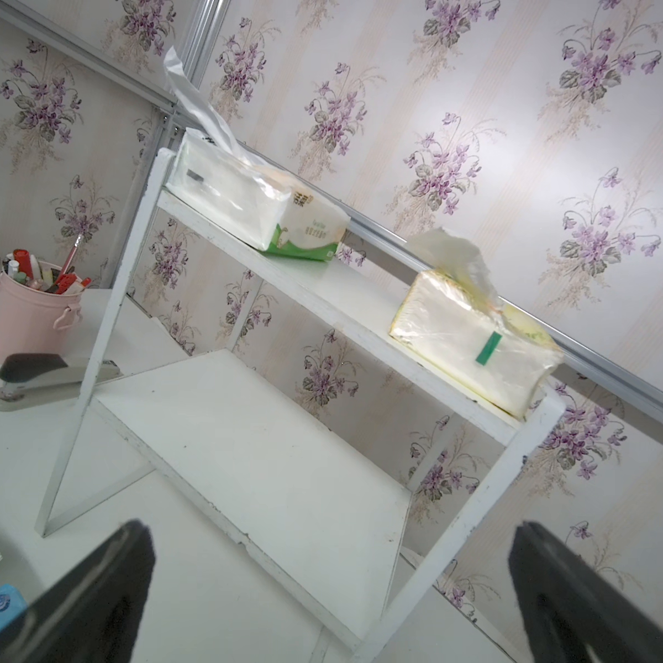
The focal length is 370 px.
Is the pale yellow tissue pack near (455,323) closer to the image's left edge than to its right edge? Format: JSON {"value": "no"}
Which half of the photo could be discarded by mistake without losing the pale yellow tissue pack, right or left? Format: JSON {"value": "left"}
